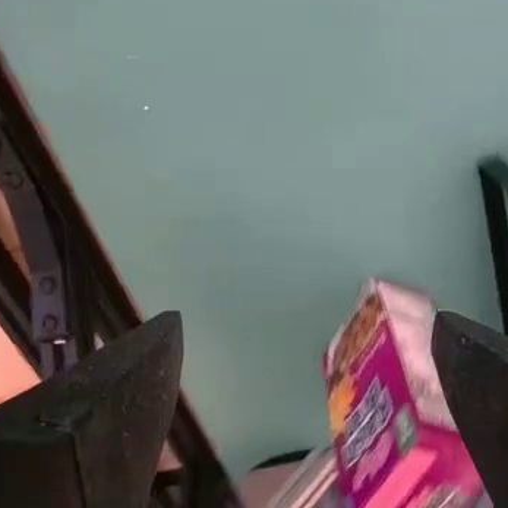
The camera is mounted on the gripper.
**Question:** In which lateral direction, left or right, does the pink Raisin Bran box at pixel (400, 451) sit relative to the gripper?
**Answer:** Right, as far as I can tell.

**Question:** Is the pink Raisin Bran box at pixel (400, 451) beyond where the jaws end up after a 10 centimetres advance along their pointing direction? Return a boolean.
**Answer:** False

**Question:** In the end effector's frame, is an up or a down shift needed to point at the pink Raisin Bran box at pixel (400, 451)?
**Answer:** You'd move down.

